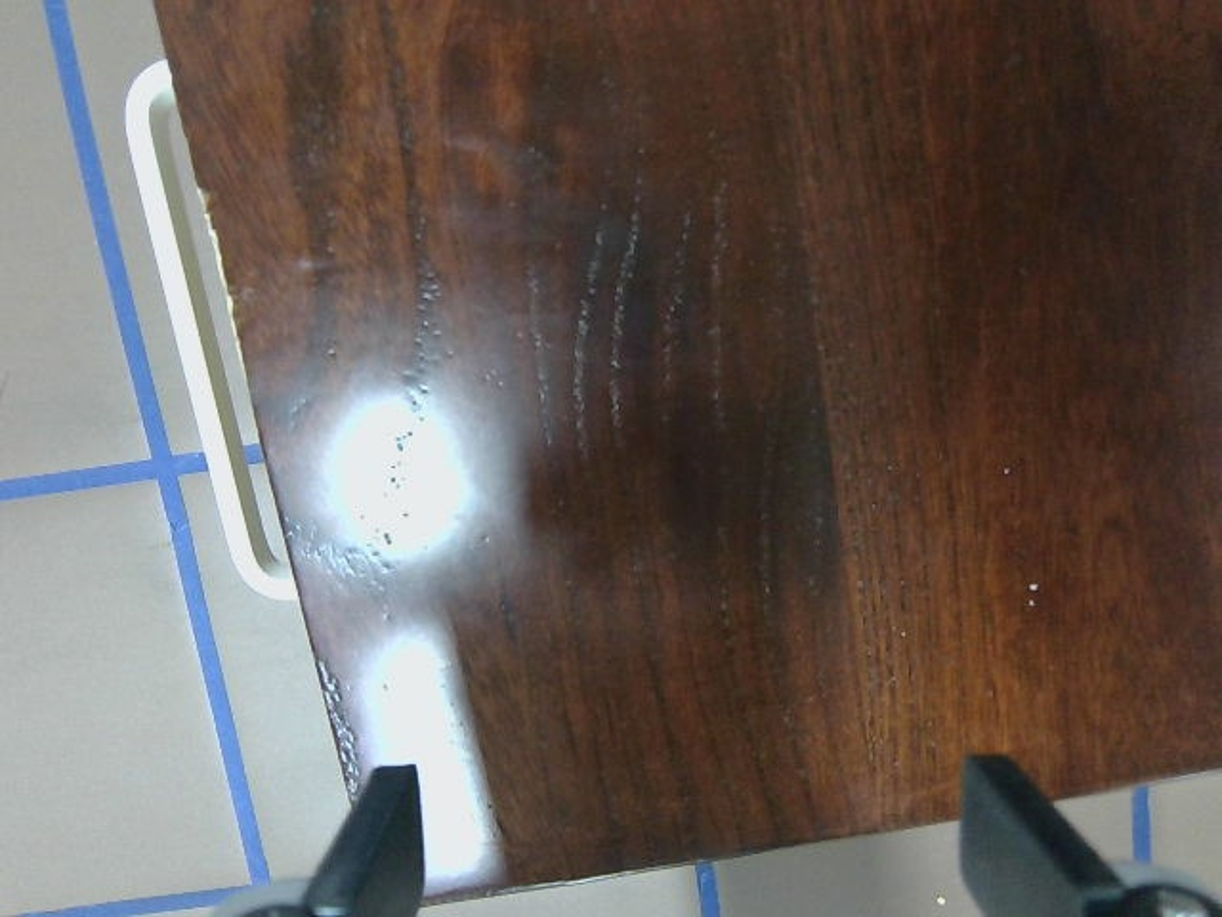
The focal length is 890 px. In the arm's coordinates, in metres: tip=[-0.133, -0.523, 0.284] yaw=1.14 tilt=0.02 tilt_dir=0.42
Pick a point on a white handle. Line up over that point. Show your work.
White handle: pixel (149, 96)
Going straight down, the gripper lands at: (658, 632)
Gap right in the picture ≈ -0.145 m
Gap up in the picture ≈ 0.153 m
Picture right, in the arm's axes = (cos(yaw), sin(yaw)) = (cos(1.14), sin(1.14)) = (0.418, 0.909)
Picture up, in the arm's axes = (-sin(yaw), cos(yaw)) = (-0.909, 0.418)
Move = gap right × picture right + gap up × picture up = -0.145 × (0.418, 0.909) + 0.153 × (-0.909, 0.418) = (-0.200, -0.068) m
Goal = tip + move = (-0.133, -0.523) + (-0.200, -0.068) = (-0.333, -0.591) m
Length of the move = √((-0.200)² + (-0.068)²) = 0.211 m
Lined up before moving (within 0.02 m)? 0.211 ≥ 0.02, so no
